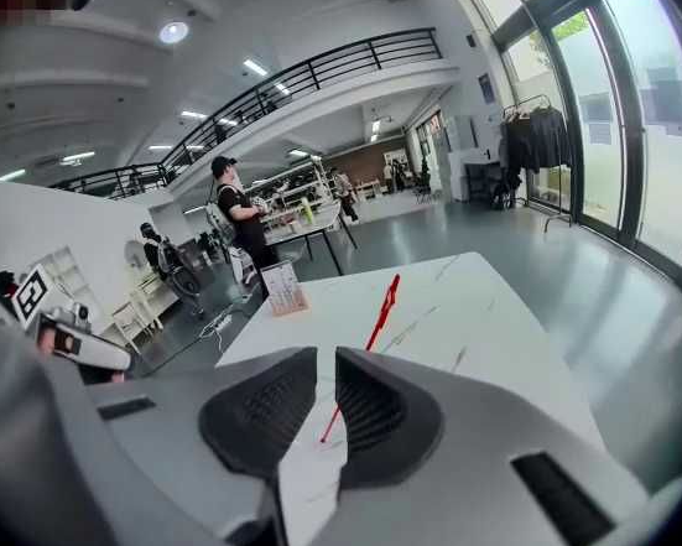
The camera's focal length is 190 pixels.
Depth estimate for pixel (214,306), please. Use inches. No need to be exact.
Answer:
100 in
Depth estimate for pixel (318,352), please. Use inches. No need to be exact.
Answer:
15 in
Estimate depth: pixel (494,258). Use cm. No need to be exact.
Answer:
161 cm
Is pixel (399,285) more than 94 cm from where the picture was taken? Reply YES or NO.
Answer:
NO
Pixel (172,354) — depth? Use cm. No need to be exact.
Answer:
170 cm
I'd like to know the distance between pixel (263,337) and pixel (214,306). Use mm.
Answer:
2743 mm
